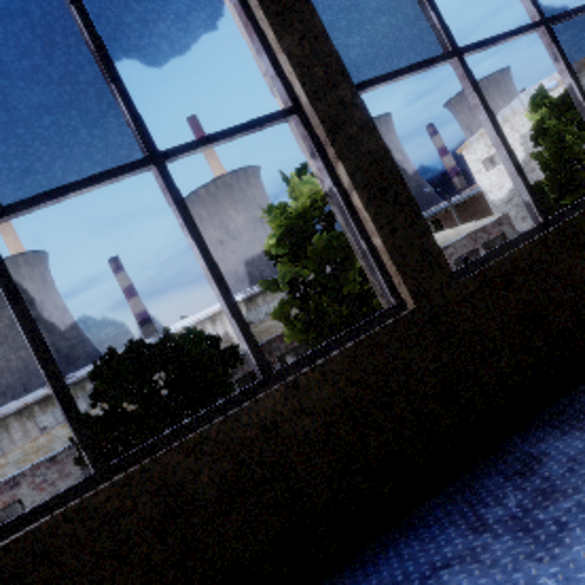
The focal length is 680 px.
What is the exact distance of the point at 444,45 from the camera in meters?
4.53

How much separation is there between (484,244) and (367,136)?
32.5 m

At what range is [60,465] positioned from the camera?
2278 centimetres

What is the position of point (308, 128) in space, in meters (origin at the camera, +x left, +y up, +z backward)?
(-0.09, 0.95, -3.89)

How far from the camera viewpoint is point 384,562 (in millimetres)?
3111

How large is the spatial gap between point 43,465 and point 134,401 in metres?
5.91

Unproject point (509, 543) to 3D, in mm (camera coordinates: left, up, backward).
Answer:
(-866, -996, -2703)

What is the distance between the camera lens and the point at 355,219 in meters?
3.88

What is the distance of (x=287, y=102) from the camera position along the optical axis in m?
3.92

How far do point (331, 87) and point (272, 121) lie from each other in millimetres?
431

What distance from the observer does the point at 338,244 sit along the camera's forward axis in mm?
22450

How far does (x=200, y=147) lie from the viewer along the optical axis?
3.60 m

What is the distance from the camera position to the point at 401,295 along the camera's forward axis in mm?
3892

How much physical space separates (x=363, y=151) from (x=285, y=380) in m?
1.42

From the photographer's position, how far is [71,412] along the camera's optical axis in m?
3.05

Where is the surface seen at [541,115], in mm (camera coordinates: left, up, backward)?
(-11172, 7986, -30390)
